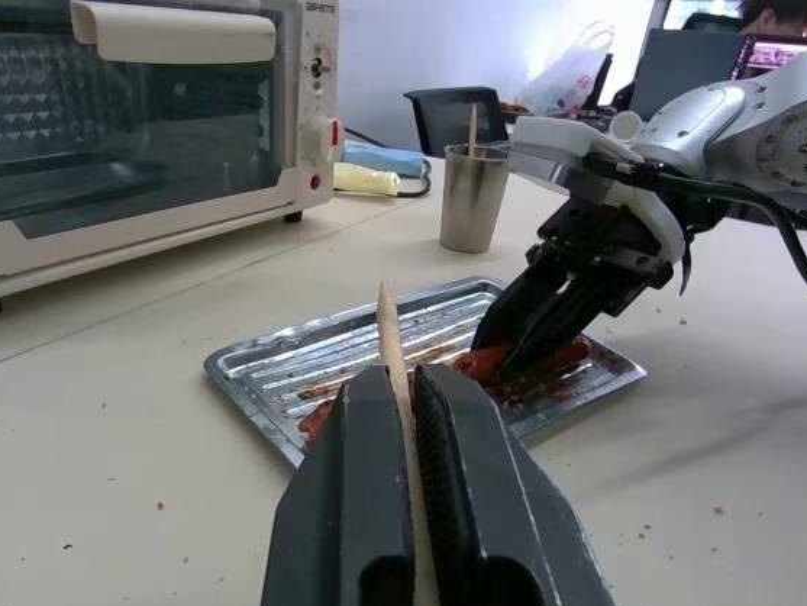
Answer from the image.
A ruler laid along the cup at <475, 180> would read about ten centimetres.
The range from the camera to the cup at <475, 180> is fifty centimetres.
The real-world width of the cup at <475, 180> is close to five centimetres.
